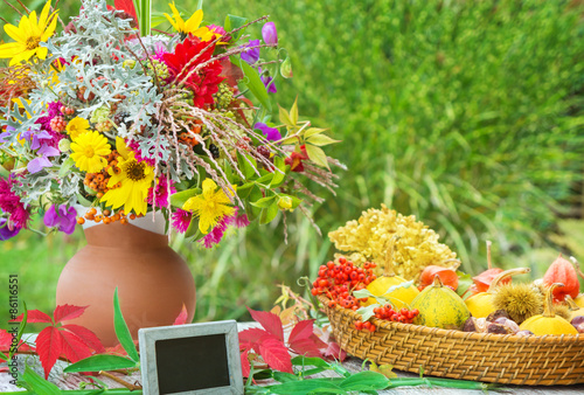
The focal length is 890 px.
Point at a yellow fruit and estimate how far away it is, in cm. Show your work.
Location: (486, 298)
Edge pixels: (471, 313), (528, 268)
Apparent size = sqrt((528 - 471)^2 + (313 - 268)^2) = 73 px
Physical size: about 9.1 cm
Distance = focal length * physical size / apparent size = 890 * 9.1 / 73 = 110.9 cm
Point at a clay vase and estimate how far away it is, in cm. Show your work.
Location: (132, 278)
Edge pixels: (60, 277), (194, 284)
Apparent size = sqrt((194 - 60)^2 + (284 - 277)^2) = 134 px
Physical size: about 16.4 cm
Distance = focal length * physical size / apparent size = 890 * 16.4 / 134 = 108.9 cm
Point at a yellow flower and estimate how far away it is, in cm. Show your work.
Location: (129, 181)
Edge pixels: (122, 138), (130, 212)
Apparent size = sqrt((130 - 122)^2 + (212 - 138)^2) = 74 px
Physical size: about 8.4 cm
Distance = focal length * physical size / apparent size = 890 * 8.4 / 74 = 101.0 cm
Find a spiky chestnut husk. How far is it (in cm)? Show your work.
Location: (519, 300)
Edge pixels: (493, 296), (542, 306)
Apparent size = sqrt((542 - 493)^2 + (306 - 296)^2) = 50 px
Physical size: about 6.1 cm
Distance = focal length * physical size / apparent size = 890 * 6.1 / 50 = 108.6 cm
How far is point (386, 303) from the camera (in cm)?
107.1
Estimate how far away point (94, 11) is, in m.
1.00
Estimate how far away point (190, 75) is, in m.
0.99
